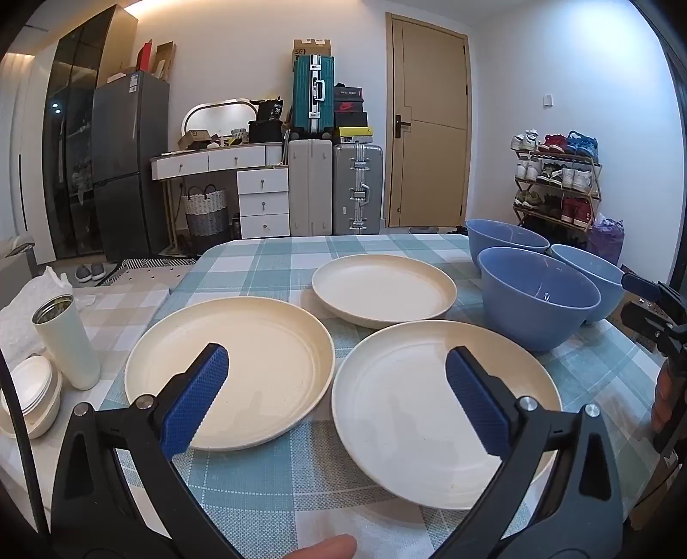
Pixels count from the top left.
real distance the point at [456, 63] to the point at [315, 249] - 3.3 m
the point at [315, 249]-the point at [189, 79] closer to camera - the point at [315, 249]
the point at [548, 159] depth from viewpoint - 1.5 m
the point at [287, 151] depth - 2.0 m
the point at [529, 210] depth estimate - 1.8 m
